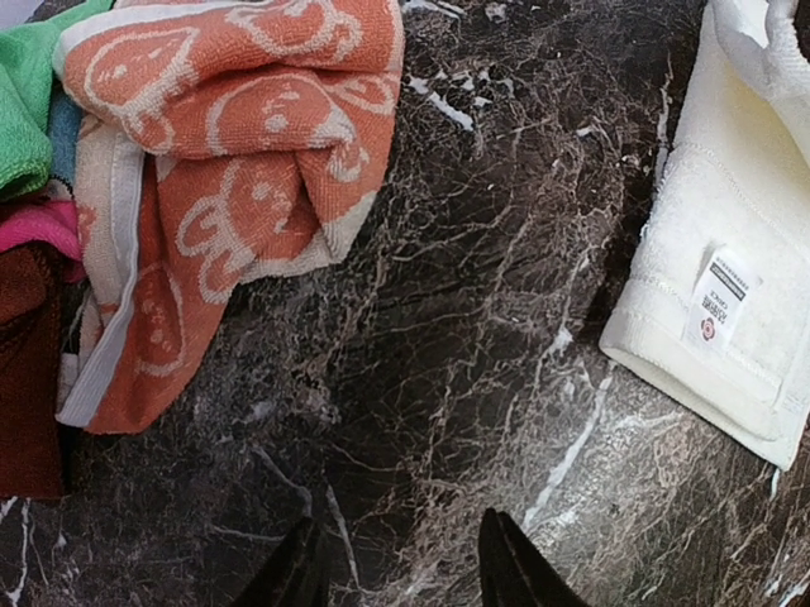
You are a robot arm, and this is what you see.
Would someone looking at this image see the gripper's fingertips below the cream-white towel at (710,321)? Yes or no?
Yes.

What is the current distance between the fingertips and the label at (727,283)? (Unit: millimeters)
164 mm away.

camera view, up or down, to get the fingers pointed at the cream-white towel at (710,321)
Direction: up.

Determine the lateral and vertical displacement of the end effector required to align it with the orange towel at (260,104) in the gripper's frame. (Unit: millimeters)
48 mm to the left and 96 mm up should do it.

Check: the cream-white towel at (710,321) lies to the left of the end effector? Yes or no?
No.

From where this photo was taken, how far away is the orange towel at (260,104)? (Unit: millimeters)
Roughly 131 mm.

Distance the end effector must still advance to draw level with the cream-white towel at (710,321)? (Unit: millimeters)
69 mm ahead.

